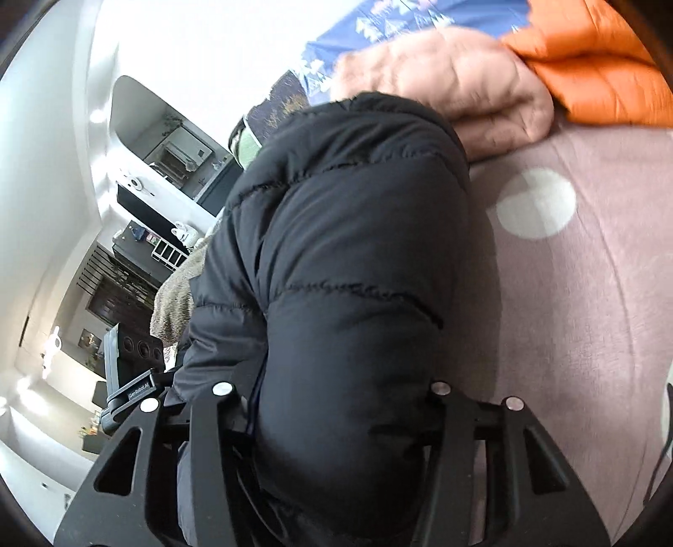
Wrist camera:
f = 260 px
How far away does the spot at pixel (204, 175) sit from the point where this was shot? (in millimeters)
3357 millimeters
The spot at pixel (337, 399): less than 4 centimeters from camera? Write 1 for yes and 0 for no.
0
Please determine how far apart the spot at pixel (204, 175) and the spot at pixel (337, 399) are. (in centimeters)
411.0 centimeters
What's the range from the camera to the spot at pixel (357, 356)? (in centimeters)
7.7 centimeters
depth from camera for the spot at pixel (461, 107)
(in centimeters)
15.9 centimeters
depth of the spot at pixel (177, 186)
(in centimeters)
282.7 centimeters
